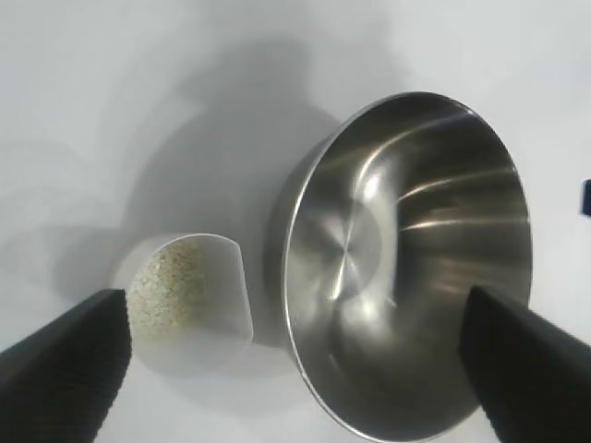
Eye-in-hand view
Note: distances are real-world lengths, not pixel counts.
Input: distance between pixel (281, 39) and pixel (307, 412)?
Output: That's roughly 30.3 cm.
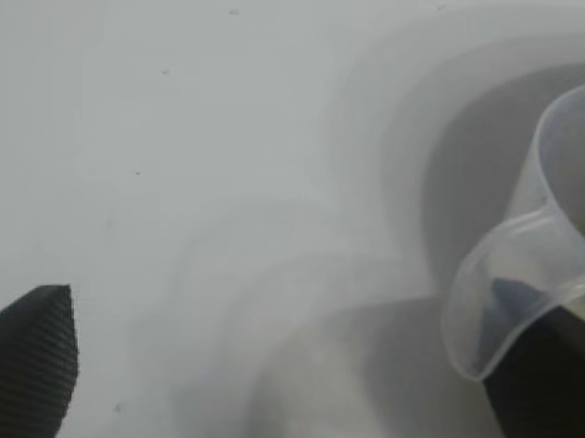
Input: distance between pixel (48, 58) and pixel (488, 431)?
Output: That's roughly 23.0 cm.
